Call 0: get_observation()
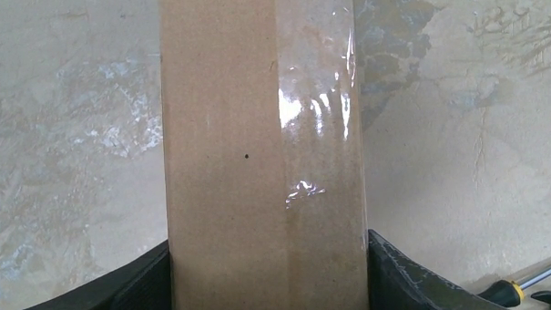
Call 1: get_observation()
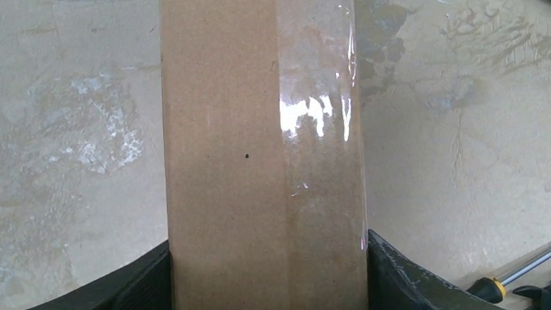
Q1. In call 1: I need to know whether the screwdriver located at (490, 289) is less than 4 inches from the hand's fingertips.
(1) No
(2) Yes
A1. 1

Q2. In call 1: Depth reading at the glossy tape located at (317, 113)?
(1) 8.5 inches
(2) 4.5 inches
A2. 2

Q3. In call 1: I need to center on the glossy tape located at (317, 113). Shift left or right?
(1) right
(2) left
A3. 1

